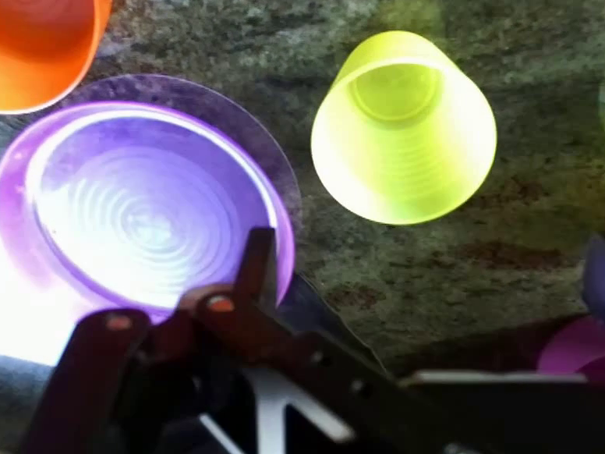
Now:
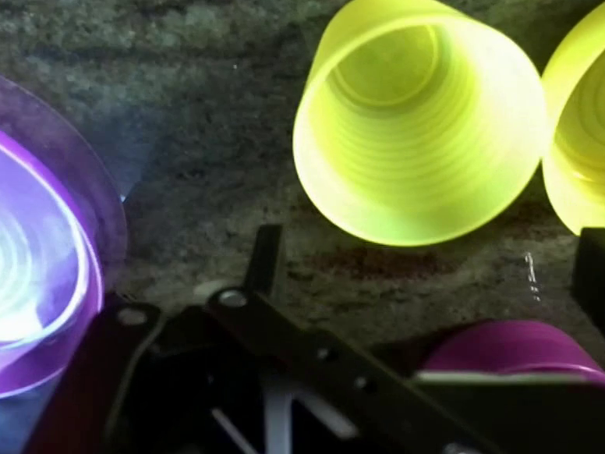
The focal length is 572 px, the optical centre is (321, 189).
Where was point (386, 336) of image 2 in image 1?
[509, 321]
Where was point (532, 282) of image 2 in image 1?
out of view
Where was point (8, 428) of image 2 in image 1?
hidden
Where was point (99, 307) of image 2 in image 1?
[286, 279]
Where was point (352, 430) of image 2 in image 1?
on the gripper
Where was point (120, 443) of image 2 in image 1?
on the gripper
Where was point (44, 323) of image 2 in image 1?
hidden
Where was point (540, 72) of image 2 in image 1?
out of view
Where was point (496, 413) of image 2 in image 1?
on the gripper
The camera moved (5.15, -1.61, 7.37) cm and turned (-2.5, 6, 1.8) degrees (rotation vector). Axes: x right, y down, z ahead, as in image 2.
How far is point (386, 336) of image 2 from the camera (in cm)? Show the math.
Same point in image 1: (509, 321)
Lens distortion: small
Corrected for the turn = (509, 321) rotated by (2.5, -6, -1.8) degrees = (447, 287)
Shift in x = 447 - 386 = 61 px
Pixels from centre = 447 - 321 = 126 px
Depth = (focal length * move right - pixels from centre * move ahead) / shift = (572 * 5.15 - 126 * 7.37) / 61 = (2945.8 - 928.62) / 61 = 2017.18 / 61 = 33.1 cm
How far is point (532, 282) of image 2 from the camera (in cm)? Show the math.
Same point in image 1: out of view, so can't triangulate
Depth by eye ≈ 31.7 cm
